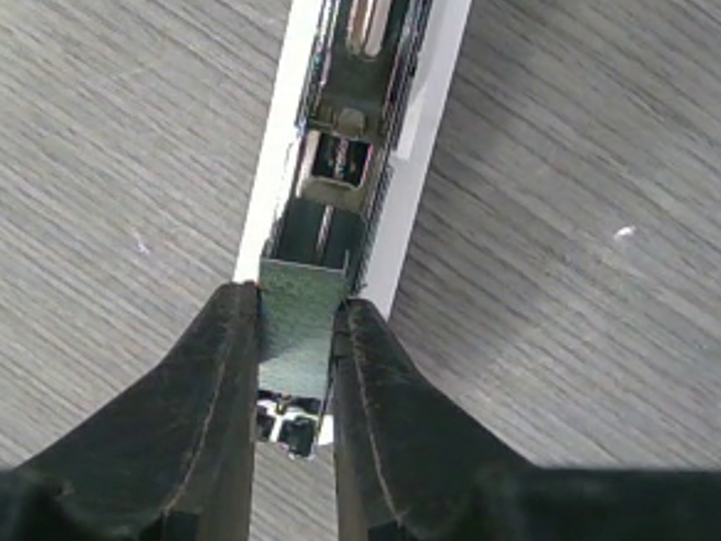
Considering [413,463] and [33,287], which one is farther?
[33,287]

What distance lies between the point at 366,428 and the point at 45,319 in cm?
12.1

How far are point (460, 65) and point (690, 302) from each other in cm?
6.2

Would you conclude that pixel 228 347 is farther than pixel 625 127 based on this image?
No

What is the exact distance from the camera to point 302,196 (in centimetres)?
15.0

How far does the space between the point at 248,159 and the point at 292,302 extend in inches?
1.62

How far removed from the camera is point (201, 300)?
7.48 inches

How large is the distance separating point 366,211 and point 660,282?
6.6 centimetres

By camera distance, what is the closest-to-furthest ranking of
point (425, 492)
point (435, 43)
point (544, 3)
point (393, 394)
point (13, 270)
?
point (425, 492)
point (393, 394)
point (435, 43)
point (544, 3)
point (13, 270)

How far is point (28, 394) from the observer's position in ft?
0.65

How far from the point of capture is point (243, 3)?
173 millimetres

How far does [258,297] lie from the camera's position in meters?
0.15

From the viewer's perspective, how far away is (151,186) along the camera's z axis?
184 millimetres

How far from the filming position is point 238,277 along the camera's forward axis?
0.606 feet

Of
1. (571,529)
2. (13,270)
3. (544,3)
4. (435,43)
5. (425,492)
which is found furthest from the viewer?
(13,270)

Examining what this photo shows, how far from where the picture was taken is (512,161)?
0.585 ft

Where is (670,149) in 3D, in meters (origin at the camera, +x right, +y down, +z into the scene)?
(0.056, -0.022, 0.176)

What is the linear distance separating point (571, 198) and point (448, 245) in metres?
0.02

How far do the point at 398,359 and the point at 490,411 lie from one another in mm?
82

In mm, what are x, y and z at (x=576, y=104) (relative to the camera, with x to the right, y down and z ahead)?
(39, -30, 174)

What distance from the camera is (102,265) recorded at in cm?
19.0

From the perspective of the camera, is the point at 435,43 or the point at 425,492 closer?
the point at 425,492

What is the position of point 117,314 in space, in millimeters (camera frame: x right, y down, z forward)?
(-49, 9, 192)
